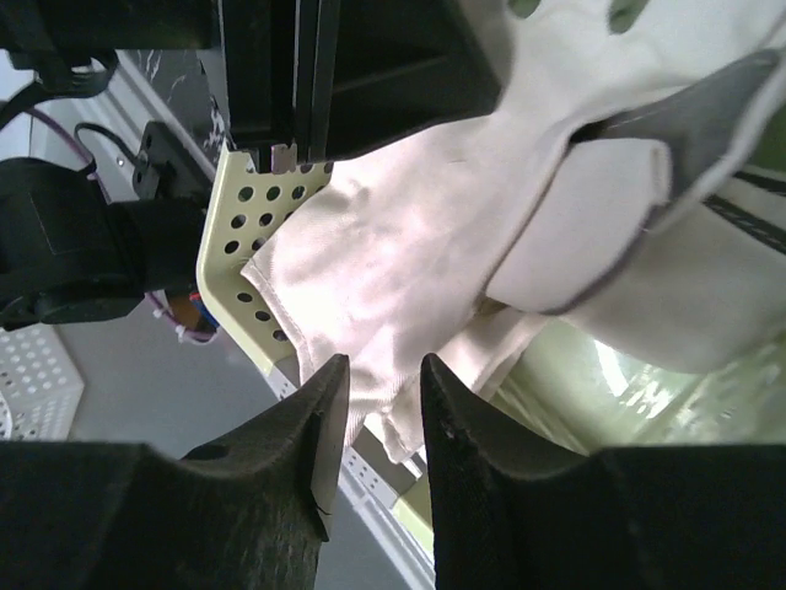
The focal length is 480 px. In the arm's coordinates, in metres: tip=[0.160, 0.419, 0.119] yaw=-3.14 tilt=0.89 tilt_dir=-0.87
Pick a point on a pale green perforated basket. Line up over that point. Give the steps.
Pale green perforated basket: pixel (248, 224)
Spot straight below the gripper: (448, 336)
Offset right in the picture ≈ -0.111 m
Offset up in the picture ≈ 0.035 m
Picture right, in the arm's axes = (cos(yaw), sin(yaw)) = (cos(-3.14), sin(-3.14)) = (-1.000, -0.002)
Picture up, in the arm's axes = (-sin(yaw), cos(yaw)) = (0.002, -1.000)
Move = offset right × picture right + offset up × picture up = -0.111 × (-1.000, -0.002) + 0.035 × (0.002, -1.000) = (0.111, -0.035) m
Goal = tip + move = (0.160, 0.419) + (0.111, -0.035) = (0.271, 0.384) m
Length of the move = √(0.111² + (-0.035)²) = 0.116 m
Already lined up (within 0.02 m)? 0.116 ≥ 0.02, so no
